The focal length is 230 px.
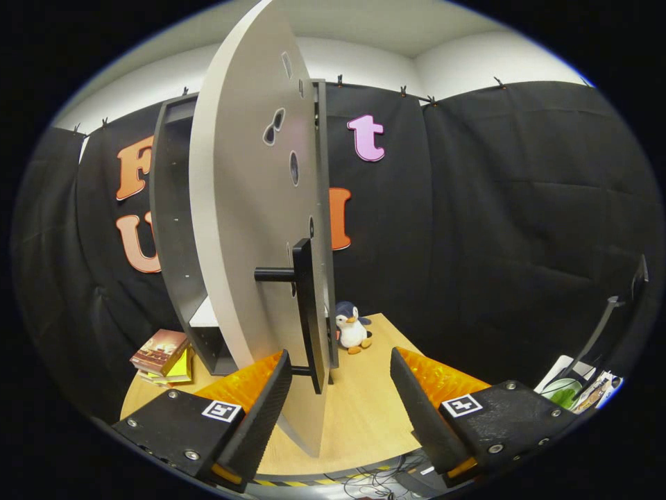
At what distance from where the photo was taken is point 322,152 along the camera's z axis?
40.1 centimetres

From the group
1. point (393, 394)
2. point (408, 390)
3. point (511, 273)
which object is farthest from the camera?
point (511, 273)

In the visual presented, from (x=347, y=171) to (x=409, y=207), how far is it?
0.363 metres

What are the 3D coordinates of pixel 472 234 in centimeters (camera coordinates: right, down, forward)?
(63.4, -8.8, 89.4)

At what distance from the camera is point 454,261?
101.3cm

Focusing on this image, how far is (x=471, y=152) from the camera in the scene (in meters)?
0.811

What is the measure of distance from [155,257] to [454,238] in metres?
1.363

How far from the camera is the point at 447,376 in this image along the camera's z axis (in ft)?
0.299

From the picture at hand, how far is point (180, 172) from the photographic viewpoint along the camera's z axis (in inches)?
17.99

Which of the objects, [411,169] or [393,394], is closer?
[393,394]

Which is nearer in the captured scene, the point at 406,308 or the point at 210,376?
the point at 210,376

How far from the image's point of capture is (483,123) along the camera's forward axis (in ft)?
2.283

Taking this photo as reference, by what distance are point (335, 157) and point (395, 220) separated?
43.3cm

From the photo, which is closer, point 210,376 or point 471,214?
point 210,376

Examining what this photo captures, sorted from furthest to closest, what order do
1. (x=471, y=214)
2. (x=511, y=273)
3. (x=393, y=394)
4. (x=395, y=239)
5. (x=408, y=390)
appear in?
(x=395, y=239), (x=471, y=214), (x=511, y=273), (x=393, y=394), (x=408, y=390)

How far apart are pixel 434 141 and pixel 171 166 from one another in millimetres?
1162

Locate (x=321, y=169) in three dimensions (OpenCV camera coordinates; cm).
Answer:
(-2.2, -17.6, 40.7)

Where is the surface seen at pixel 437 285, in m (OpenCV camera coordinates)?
(0.566, 0.219, 1.129)

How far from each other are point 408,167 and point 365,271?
618mm

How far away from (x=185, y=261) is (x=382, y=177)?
88.0 centimetres

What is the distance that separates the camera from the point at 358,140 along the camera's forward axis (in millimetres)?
916

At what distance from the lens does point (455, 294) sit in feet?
3.329

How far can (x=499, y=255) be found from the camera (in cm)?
76.9
